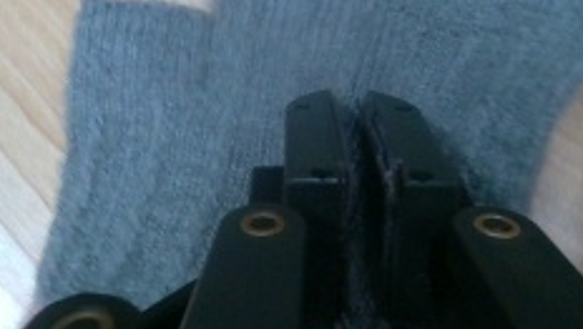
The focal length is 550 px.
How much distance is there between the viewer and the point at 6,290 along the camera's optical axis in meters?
0.113

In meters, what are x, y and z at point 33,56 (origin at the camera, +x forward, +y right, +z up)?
(0.126, -0.060, 0.025)

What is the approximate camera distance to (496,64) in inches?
3.81

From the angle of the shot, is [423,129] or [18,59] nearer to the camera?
[423,129]

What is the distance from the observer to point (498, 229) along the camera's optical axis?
0.070 meters

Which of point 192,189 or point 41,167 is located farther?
point 41,167

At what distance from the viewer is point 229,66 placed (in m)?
0.099

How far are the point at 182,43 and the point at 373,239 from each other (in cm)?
4.9

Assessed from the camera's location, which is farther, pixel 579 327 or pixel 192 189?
pixel 192 189

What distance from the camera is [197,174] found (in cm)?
9.4

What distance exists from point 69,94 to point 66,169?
18 millimetres

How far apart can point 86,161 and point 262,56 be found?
0.037 metres

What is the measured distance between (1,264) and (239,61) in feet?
0.214

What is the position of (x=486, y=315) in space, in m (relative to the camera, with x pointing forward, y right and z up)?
(0.060, 0.021, -0.016)

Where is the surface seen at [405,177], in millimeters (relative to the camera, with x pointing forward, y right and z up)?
(74, 15, -2)

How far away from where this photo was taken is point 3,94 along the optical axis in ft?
0.405

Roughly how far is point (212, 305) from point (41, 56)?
0.095m

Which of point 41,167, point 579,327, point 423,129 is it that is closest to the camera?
point 579,327

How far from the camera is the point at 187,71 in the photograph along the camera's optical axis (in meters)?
0.098

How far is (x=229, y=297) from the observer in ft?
0.185

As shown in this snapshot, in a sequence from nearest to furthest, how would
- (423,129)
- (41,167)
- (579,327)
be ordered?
(579,327), (423,129), (41,167)

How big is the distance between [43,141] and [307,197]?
75mm

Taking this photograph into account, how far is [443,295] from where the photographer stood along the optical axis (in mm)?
74
